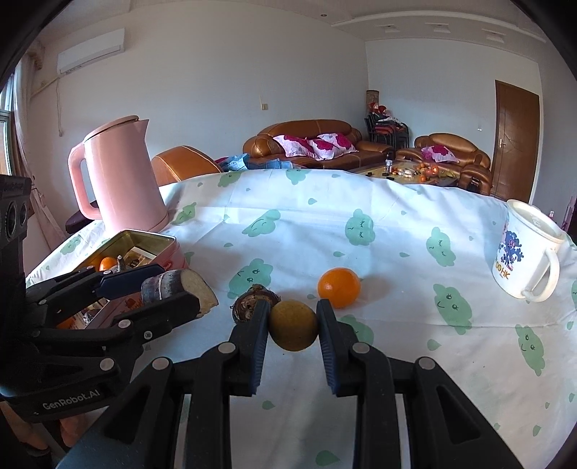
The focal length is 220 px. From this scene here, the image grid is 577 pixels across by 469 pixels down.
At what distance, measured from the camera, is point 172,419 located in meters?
0.047

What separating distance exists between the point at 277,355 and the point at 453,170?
3135 millimetres

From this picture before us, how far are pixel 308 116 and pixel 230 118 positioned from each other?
1273 mm

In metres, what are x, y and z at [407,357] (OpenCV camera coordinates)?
(0.092, 0.086, 0.142)

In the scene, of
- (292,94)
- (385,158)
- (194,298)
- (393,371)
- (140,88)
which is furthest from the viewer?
(385,158)

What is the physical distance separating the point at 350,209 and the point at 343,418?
275 millimetres

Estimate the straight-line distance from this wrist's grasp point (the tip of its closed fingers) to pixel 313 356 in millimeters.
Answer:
58

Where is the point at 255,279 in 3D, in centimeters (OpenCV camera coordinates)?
(-3.9, 3.4, 23.9)

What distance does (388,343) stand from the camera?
156 millimetres

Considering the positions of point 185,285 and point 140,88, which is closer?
point 185,285

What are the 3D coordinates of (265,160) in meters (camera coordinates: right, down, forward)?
(-0.264, -0.915, 2.164)

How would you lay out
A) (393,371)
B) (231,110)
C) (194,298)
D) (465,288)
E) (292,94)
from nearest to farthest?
(393,371) < (194,298) < (465,288) < (231,110) < (292,94)

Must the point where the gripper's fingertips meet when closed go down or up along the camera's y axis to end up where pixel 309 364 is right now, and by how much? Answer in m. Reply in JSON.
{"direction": "down", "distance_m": 0.052}

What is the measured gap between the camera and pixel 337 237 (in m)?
0.298

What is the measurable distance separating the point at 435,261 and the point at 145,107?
2635 mm

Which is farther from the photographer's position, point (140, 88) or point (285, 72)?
point (285, 72)

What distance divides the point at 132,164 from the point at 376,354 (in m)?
0.418

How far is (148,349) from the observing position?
0.161 metres

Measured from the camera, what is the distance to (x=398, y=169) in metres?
1.719

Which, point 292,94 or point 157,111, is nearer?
point 157,111

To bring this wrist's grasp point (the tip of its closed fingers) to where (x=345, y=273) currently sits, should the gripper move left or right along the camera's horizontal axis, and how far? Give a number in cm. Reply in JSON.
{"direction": "right", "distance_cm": 4.7}

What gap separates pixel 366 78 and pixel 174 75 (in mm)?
3661

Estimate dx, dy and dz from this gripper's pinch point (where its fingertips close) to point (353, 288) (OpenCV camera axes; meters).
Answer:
(0.053, -0.002, 0.058)

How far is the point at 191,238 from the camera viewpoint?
0.323 m

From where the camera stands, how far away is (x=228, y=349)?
0.076m

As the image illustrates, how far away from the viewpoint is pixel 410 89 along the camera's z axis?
2837mm

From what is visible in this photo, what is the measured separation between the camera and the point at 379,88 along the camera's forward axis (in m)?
3.291
